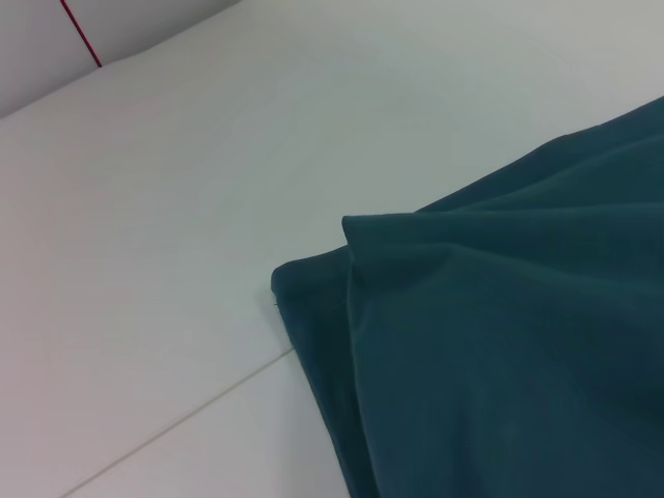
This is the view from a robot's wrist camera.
Along the viewing direction, how far away is the spot at pixel (415, 477)? Answer in centimeters.
23.2
quick check: the spot at pixel (397, 468) or the spot at pixel (20, 476) closer to cam?
spot at pixel (397, 468)
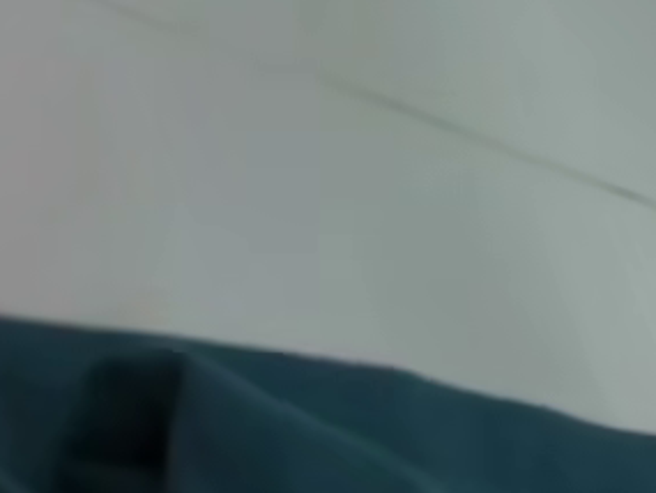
Along the viewing direction, how far away is the spot at pixel (231, 254)? Answer in centimeters.
39.8
quick check: the spot at pixel (118, 478) or the spot at pixel (321, 183) closer to cam?
spot at pixel (118, 478)
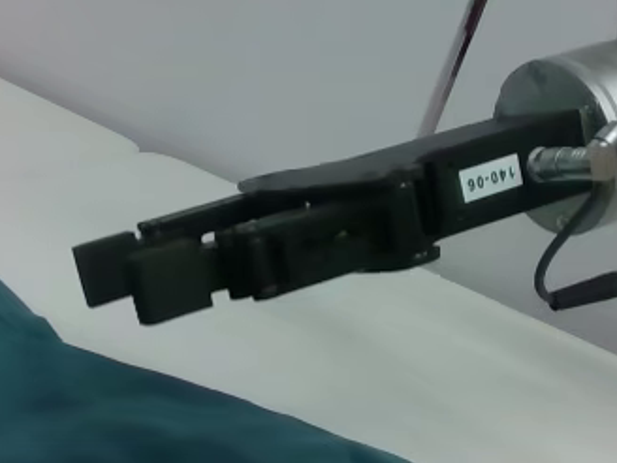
Along the viewing direction, how far away is the spot at pixel (277, 401)? Answer in centimeters.
49.6
quick check: the spot at pixel (160, 330) or the spot at pixel (55, 174) closer to cam?
spot at pixel (160, 330)
